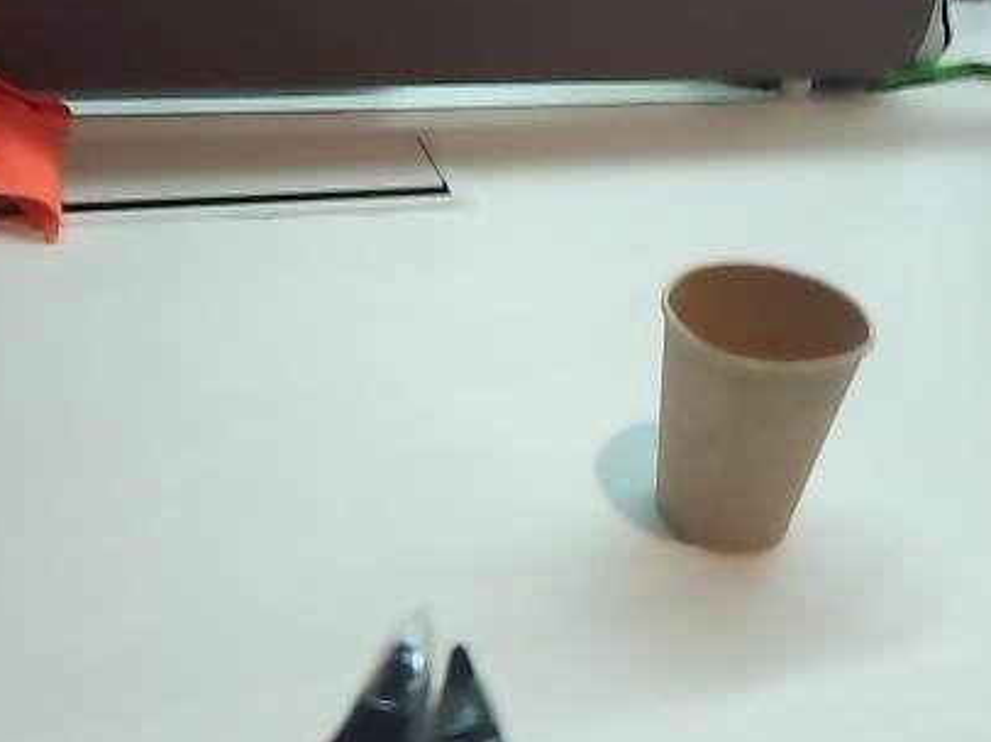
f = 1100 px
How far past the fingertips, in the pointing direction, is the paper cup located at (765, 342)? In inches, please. 11.5
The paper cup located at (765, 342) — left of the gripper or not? no
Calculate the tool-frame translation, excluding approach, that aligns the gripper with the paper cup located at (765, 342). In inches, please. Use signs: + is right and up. [3.8, -6.3]
